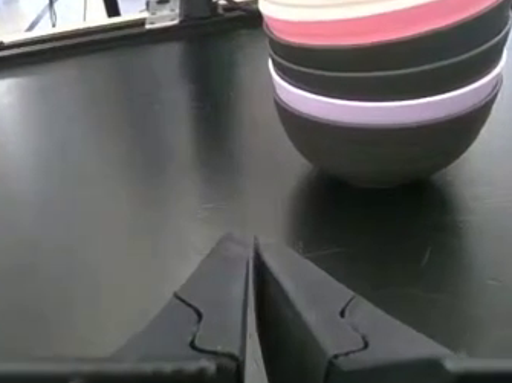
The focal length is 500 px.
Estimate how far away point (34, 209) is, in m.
0.411
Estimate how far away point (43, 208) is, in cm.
40.9
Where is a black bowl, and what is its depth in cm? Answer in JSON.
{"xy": [430, 48], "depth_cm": 26.0}
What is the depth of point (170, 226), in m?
0.363
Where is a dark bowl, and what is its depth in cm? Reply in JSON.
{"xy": [378, 157], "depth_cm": 30.4}
